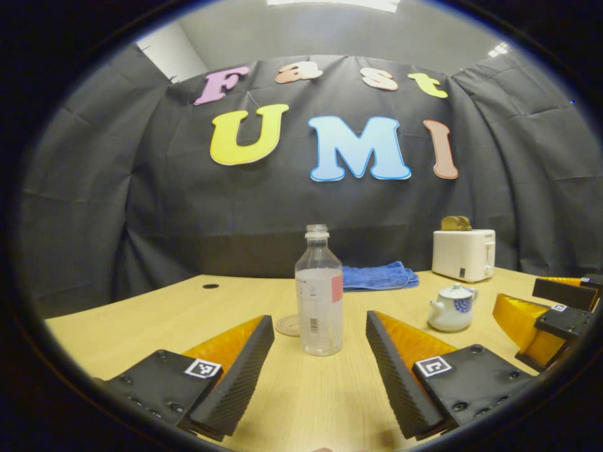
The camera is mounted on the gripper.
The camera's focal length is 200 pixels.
Prompt: What's the as-the-crow-flies distance from the spot at pixel (240, 167) to the spot at pixel (336, 91) (inches)?
Response: about 20.9 in

Prompt: depth of the spot at pixel (240, 167)
I need it in inches.
Response: about 25.8 in

Prompt: How far is the spot at pixel (336, 91) from where the picture was taken (inches)?
Response: about 25.4 in

Prompt: Report the point-to-point distance between the spot at pixel (301, 218) and the spot at pixel (188, 272). I need it in inches.
Response: about 20.3 in

Prompt: Say the depth of the spot at pixel (188, 272). I need it in inches.
Response: about 27.4 in

